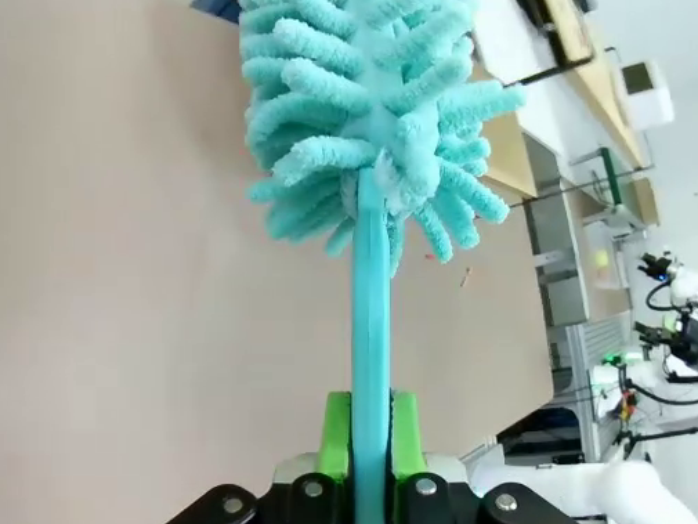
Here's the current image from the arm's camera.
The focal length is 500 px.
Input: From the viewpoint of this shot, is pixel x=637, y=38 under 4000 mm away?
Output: Yes.
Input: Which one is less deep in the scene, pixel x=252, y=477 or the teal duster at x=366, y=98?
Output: The teal duster at x=366, y=98.
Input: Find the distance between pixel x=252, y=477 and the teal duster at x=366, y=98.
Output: 423 mm.
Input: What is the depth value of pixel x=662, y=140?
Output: 3029 mm.
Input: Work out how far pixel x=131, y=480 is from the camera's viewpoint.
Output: 360 mm.
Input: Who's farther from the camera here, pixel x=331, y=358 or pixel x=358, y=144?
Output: Pixel x=331, y=358.
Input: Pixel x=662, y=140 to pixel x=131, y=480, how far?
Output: 3754 mm.
